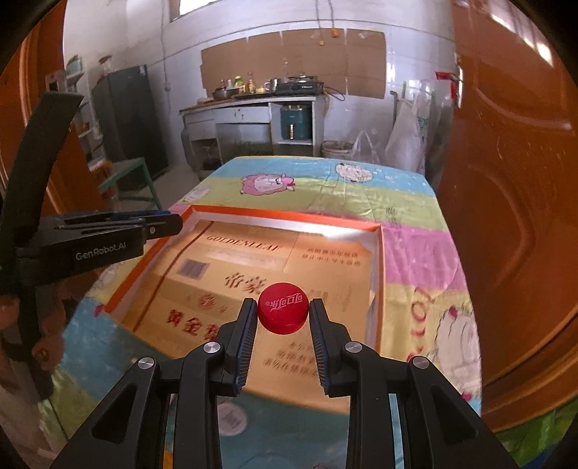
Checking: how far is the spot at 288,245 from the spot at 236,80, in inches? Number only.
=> 84.9
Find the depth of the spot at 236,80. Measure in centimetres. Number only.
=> 166.7
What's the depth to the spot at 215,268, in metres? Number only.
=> 0.272
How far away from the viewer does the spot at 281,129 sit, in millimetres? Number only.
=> 1580
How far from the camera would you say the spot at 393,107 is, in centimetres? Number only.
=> 146.3
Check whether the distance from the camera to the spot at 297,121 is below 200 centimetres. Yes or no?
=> yes
